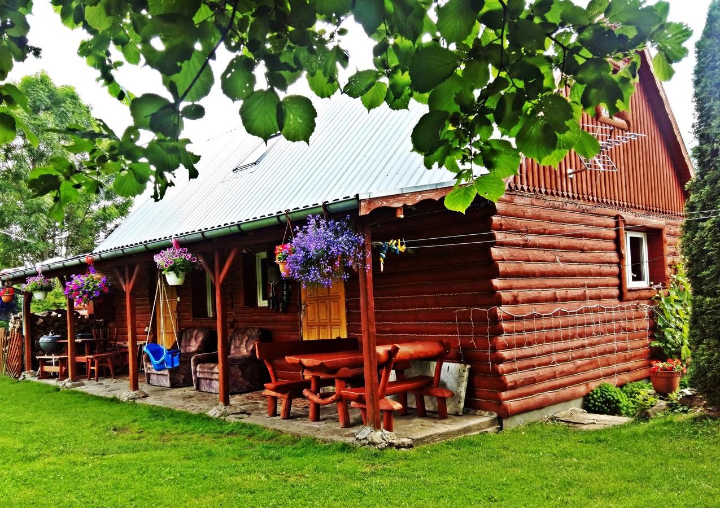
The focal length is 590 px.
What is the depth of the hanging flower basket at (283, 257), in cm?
650.0
